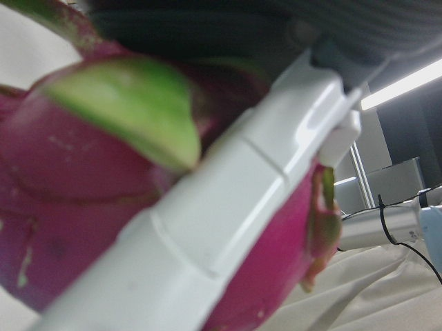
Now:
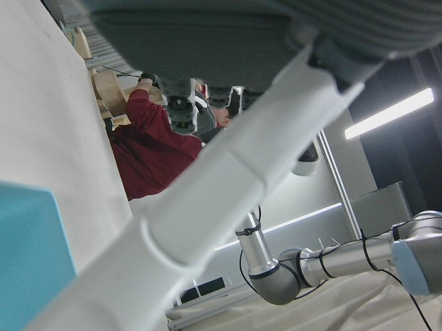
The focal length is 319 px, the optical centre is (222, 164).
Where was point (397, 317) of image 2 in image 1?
[415, 298]
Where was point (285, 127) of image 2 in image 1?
moved
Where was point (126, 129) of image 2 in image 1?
hidden
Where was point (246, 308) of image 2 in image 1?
hidden
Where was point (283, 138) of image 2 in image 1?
moved
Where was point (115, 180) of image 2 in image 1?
hidden
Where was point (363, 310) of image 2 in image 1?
[374, 288]
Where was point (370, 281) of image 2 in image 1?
[383, 257]
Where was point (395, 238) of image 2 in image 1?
[422, 205]
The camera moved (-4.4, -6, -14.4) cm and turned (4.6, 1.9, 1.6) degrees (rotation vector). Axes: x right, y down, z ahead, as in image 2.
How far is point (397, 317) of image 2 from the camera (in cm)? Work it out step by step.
Match in image 1: (415, 298)
Lens distortion: small
Without the rotation = (415, 298) rotated by (-4.6, -1.9, -1.6) degrees = (412, 321)
Parallax in x = 412 - 397 = 15 px
Pixels from centre = 412 - 222 = 190 px
Depth = (focal length * move right - pixels from centre * move ahead) / parallax = (319 * (-4.4) - 190 * (-14.4)) / 15 = (-1403.6 - (-2736)) / 15 = 1332.4 / 15 = 88.8 cm
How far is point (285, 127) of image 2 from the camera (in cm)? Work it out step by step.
Match in image 1: it moved, so can't triangulate
Depth: about 7.4 cm
